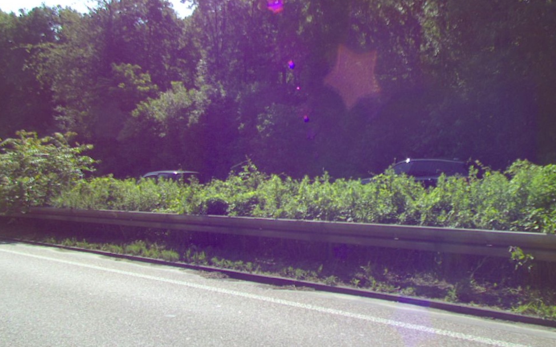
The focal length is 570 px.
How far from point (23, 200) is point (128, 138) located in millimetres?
26352

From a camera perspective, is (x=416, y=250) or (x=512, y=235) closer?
(x=512, y=235)

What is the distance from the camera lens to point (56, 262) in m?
11.3

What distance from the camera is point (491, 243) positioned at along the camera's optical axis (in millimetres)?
6584

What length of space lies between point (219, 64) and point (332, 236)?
40.0m

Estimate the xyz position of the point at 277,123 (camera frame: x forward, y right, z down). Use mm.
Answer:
(31609, 1, -2717)

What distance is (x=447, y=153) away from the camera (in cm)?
2541

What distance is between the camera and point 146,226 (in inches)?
460

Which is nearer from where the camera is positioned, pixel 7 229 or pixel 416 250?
pixel 416 250

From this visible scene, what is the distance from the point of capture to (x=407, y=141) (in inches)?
1065

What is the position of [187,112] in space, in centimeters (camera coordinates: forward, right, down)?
(3840, -596, -396)

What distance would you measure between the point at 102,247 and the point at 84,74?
41.9 meters

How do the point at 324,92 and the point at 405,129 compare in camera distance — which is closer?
the point at 405,129

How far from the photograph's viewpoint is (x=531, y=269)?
246 inches

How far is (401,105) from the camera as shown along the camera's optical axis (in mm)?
27412

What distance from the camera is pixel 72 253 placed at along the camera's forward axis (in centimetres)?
1262

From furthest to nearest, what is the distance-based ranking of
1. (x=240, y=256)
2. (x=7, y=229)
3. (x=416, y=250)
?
(x=7, y=229)
(x=240, y=256)
(x=416, y=250)

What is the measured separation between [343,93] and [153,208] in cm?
1922

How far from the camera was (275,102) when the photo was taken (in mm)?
37046

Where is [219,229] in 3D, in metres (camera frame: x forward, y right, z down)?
(10.16, -1.01, 0.96)

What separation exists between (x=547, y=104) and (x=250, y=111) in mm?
17778

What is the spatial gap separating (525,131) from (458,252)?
18.8 meters

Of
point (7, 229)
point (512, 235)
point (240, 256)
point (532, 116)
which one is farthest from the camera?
point (532, 116)
